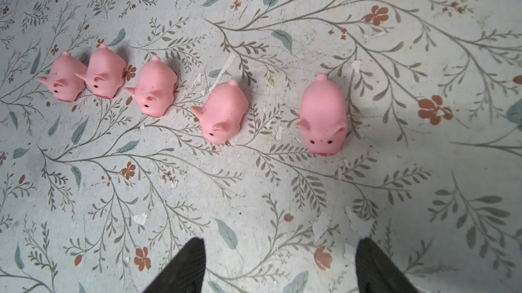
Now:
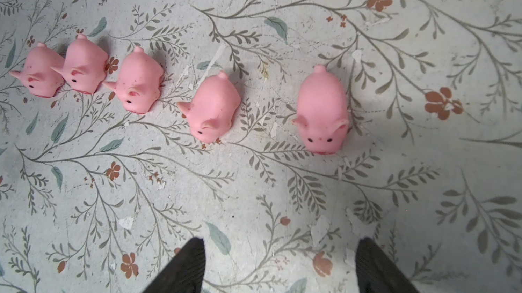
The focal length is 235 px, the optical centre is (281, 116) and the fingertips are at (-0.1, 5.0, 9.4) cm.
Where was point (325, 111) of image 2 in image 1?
[326, 116]
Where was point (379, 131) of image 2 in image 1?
[376, 135]
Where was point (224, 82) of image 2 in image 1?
[234, 88]
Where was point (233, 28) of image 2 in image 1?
[242, 39]
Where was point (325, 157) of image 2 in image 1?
[326, 158]
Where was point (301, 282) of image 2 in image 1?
[302, 275]
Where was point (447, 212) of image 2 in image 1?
[439, 210]
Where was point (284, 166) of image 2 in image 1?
[288, 167]
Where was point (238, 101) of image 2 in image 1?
[247, 106]
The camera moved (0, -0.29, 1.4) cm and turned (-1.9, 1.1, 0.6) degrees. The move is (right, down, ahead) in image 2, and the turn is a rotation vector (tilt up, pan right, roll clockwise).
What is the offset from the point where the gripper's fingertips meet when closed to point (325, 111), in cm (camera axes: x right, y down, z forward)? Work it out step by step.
In image 1: (326, 116)
Lens distortion: small
Corrected for the turn = (326, 116) rotated by (1.9, -1.1, -0.6) degrees = (321, 108)
Parallax in x = 321 - 325 = -4 px, too small to triangulate
Estimated depth ≈ 13.4 cm
Right of the camera = (x - centre x) × depth / focal length = (325 - 281) × 13.4 / 235 = 2.5 cm
Down from the camera = (y - centre y) × depth / focal length = (111 - 116) × 13.4 / 235 = -0.3 cm
Offset = (right, down, depth) - fingertips = (2.5, -0.3, 13.4) - (-0.1, 5.0, 9.4) = (2.6, -5.3, 4.0) cm
If I closed now, would that point be between the fingertips? no
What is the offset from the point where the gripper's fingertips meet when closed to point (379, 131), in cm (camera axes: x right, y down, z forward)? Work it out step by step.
In image 1: (376, 135)
Lens distortion: small
Corrected for the turn = (376, 135) rotated by (1.9, -1.1, -0.6) degrees = (371, 126)
Parallax in x = 371 - 379 = -8 px, too small to triangulate
Estimated depth ≈ 14.7 cm
Right of the camera = (x - centre x) × depth / focal length = (379 - 281) × 14.7 / 235 = 6.1 cm
Down from the camera = (y - centre y) × depth / focal length = (131 - 116) × 14.7 / 235 = 0.9 cm
Offset = (right, down, depth) - fingertips = (6.1, 0.9, 14.7) - (-0.1, 5.0, 9.4) = (6.2, -4.1, 5.3) cm
If I closed now, would that point be between the fingertips? no
